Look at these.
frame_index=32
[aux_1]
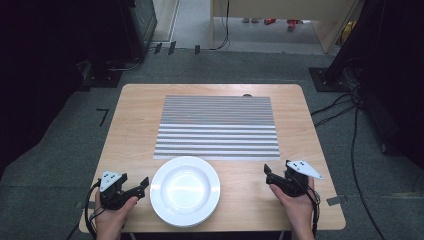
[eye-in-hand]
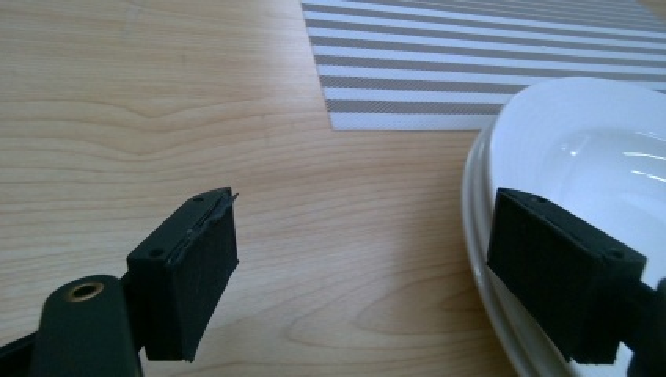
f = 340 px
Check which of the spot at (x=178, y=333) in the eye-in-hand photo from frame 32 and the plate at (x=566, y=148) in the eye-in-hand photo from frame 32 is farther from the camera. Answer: The plate at (x=566, y=148) in the eye-in-hand photo from frame 32 lies farther out.
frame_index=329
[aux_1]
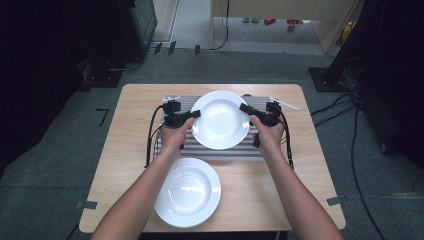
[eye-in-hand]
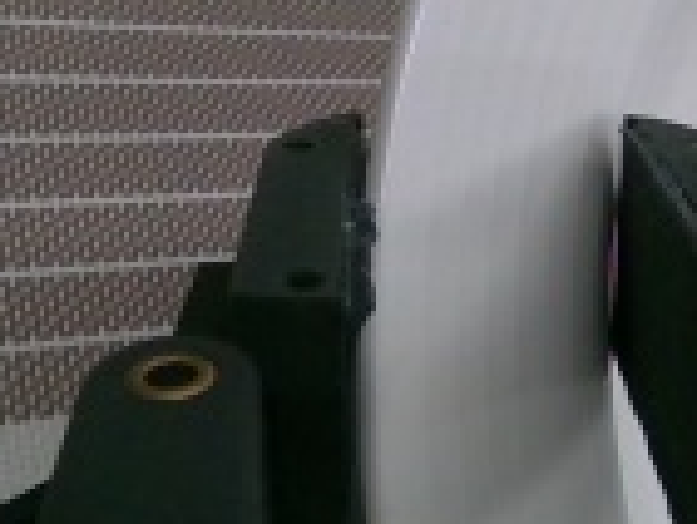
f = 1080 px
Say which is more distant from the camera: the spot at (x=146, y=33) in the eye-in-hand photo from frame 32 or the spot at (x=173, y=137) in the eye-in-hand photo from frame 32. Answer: The farther one is the spot at (x=146, y=33) in the eye-in-hand photo from frame 32.
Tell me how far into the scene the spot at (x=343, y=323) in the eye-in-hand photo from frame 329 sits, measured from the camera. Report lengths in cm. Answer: The spot at (x=343, y=323) in the eye-in-hand photo from frame 329 sits about 7.7 cm away.
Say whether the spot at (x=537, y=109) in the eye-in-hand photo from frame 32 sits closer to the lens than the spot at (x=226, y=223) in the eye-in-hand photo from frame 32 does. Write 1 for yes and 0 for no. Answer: 0
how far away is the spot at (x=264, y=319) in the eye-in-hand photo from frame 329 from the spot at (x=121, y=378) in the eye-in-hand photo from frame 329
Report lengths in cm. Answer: About 1.0 cm apart.
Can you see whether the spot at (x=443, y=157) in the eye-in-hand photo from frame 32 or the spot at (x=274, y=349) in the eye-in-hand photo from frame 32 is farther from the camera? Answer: I'd go with the spot at (x=443, y=157) in the eye-in-hand photo from frame 32.
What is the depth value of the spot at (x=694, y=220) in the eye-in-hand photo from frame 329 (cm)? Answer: 8.2 cm or so.
